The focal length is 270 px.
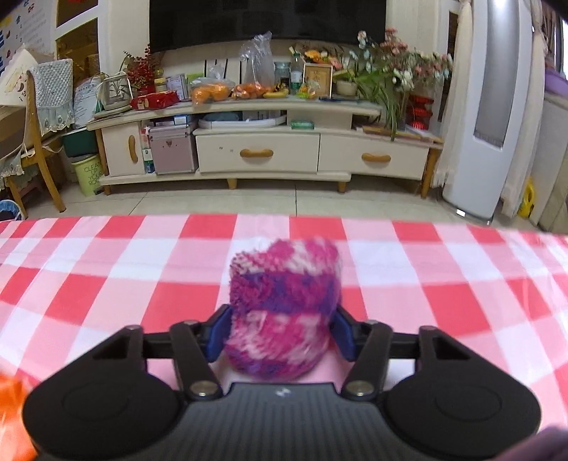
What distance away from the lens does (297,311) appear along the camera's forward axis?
120mm

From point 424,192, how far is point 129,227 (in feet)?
4.189

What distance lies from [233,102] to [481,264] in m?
1.029

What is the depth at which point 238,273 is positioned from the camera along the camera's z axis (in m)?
0.128

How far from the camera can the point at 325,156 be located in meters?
1.068

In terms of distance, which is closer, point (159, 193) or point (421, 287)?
point (421, 287)

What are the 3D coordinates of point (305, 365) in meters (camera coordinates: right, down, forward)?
(0.011, 0.056, 0.118)

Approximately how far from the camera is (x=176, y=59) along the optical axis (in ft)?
3.330

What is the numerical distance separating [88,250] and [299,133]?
3.151ft

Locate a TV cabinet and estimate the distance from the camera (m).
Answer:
(259,153), 1.047 m

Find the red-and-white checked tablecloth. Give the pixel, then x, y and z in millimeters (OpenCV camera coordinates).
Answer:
(107, 269), at (-156, 19, 197)

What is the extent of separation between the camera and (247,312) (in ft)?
0.404

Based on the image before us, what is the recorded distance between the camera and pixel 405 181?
121.4 cm

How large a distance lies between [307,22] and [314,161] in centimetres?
70.3

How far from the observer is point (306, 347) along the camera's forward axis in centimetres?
11.7

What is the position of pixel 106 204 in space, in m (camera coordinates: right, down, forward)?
(-0.908, -0.221, 1.130)

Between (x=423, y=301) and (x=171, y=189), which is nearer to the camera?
(x=423, y=301)

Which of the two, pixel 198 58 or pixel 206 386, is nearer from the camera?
pixel 206 386

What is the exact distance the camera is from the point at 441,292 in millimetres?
182
